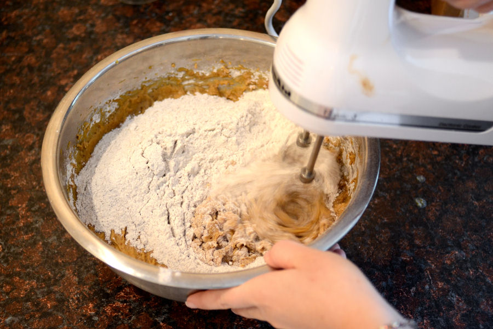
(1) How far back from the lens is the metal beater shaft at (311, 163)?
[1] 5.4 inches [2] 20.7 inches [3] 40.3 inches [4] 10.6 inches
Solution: 2
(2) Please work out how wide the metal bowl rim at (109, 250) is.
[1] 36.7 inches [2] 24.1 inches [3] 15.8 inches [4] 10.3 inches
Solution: 4
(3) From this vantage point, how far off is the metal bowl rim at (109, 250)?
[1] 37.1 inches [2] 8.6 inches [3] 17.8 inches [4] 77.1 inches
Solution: 3
